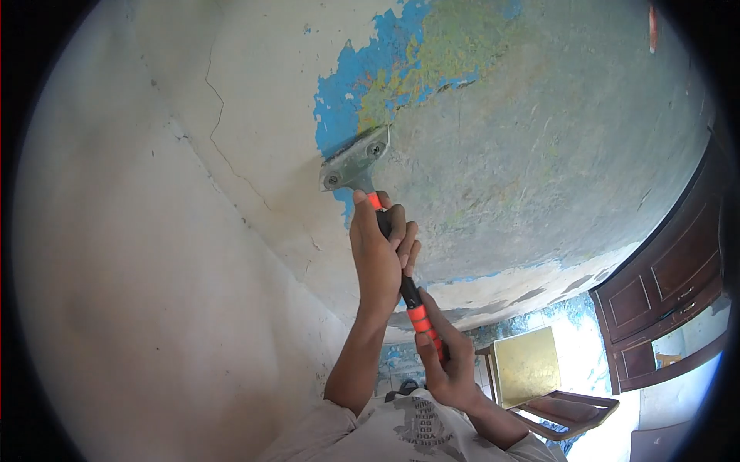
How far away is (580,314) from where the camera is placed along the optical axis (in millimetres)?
1356

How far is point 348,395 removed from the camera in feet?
1.024

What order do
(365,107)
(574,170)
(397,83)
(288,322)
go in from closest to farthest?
(397,83) < (365,107) < (574,170) < (288,322)

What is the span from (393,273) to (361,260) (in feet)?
0.118

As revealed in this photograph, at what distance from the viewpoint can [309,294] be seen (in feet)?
2.119

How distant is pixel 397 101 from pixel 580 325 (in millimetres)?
2206

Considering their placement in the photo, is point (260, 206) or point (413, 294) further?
point (260, 206)

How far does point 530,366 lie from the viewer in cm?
92.9

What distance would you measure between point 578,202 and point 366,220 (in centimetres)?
53.1

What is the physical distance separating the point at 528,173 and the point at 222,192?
0.492 meters

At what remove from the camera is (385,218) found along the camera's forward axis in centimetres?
26.8

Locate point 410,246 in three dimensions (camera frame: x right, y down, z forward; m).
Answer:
(0.039, 0.008, 0.263)

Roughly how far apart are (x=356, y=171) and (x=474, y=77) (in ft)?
0.585

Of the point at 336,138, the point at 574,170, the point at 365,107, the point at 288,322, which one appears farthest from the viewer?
the point at 288,322

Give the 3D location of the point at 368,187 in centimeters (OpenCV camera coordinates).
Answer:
(-0.8, -5.8, 25.9)

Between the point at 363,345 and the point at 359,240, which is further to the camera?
the point at 363,345

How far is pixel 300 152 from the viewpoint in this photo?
274 mm

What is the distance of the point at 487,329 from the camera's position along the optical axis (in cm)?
148.5

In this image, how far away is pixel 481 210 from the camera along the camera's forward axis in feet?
1.325

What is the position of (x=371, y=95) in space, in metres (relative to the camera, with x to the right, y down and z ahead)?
(-0.005, -0.156, 0.224)

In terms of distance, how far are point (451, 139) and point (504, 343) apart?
1160 mm

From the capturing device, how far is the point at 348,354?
29.6 cm
